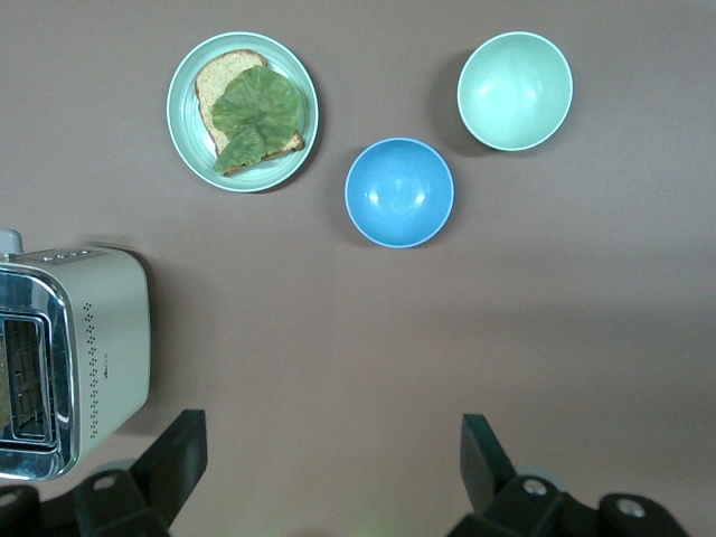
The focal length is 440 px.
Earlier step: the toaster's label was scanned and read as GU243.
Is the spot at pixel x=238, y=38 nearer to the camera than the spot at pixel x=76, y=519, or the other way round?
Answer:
The spot at pixel x=76, y=519 is closer.
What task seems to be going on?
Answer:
making a sandwich
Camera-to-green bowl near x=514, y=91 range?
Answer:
Roughly 55.7 centimeters.
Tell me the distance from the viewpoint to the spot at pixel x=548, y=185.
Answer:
I'd say 57.9 centimeters.
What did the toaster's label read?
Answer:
GU243
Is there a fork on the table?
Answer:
no, there isn't
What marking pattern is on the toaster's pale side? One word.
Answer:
dots
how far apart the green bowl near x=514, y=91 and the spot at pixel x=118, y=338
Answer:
My estimate is 59.8 centimeters.
